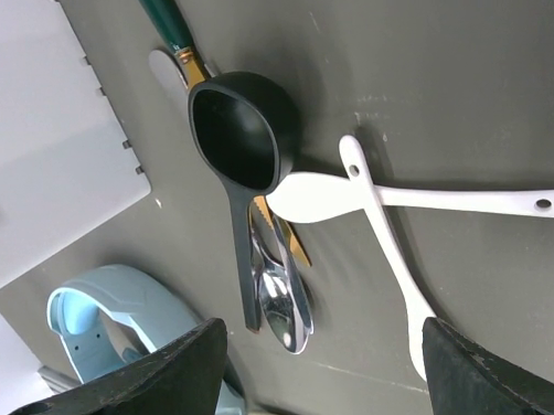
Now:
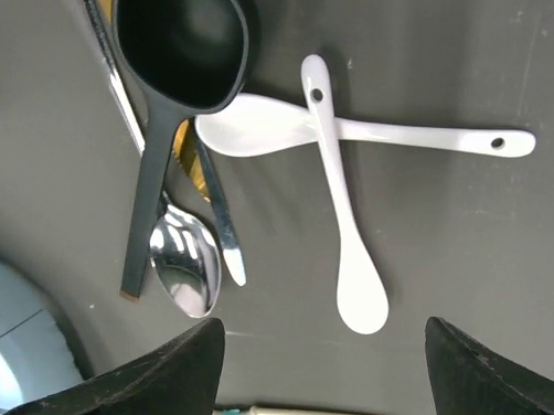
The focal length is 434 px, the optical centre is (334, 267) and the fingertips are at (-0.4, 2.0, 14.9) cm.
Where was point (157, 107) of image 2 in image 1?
[231, 192]
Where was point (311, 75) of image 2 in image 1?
[347, 153]
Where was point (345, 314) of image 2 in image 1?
[417, 364]
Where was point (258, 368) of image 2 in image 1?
[358, 402]
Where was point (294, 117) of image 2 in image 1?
[341, 189]
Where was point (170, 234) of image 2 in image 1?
[269, 284]
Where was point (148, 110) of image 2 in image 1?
[227, 194]
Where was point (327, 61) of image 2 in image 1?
[360, 139]
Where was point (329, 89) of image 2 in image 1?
[364, 164]
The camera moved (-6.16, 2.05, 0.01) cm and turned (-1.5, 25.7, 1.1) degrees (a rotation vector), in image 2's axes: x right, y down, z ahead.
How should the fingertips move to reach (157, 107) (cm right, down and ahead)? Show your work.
Same point in image 1: (231, 192)
Lens distortion: small
Without the rotation = (231, 192) rotated by (1.5, -25.7, -1.1) degrees = (-22, 164)
Disparity in x = -22 − 157 = -179 px
Pixels from centre = -22 − 334 = -356 px
Depth = (focal length × move right − pixels from centre × move ahead) ÷ disparity = (434 × (-6.16) − (-356) × 0.01) ÷ (-179) = (-2673.44 − (-3.56)) ÷ (-179) = -2669.88 ÷ (-179) = 14.9 cm
Right of the camera = (x − centre x) × depth ÷ focal length = (157 − 334) × 14.9 ÷ 434 = -6.1 cm
Down from the camera = (y − centre y) × depth ÷ focal length = (107 − 267) × 14.9 ÷ 434 = -5.5 cm
Offset = (right, down, depth) − fingertips = (-6.1, -5.5, 14.9) − (-0.4, 2.0, 14.9) = (-5.7, -7.5, 0.0) cm
If I closed now, would that point be between the fingertips? no
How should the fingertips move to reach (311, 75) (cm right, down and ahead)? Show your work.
Same point in image 1: (347, 153)
Lens distortion: small
Without the rotation = (347, 153) rotated by (1.5, -25.7, -1.1) degrees = (137, 131)
Disparity in x = 137 − 311 = -174 px
Pixels from centre = 137 − 334 = -197 px
Depth = (focal length × move right − pixels from centre × move ahead) ÷ disparity = (434 × (-6.16) − (-197) × 0.01) ÷ (-174) = (-2673.44 − (-1.97)) ÷ (-174) = -2671.47 ÷ (-174) = 15.4 cm
Right of the camera = (x − centre x) × depth ÷ focal length = (311 − 334) × 15.4 ÷ 434 = -0.8 cm
Down from the camera = (y − centre y) × depth ÷ focal length = (75 − 267) × 15.4 ÷ 434 = -6.8 cm
Offset = (right, down, depth) − fingertips = (-0.8, -6.8, 15.4) − (-0.4, 2.0, 14.9) = (-0.4, -8.8, 0.5) cm
If I closed now, would that point be between the fingertips? no
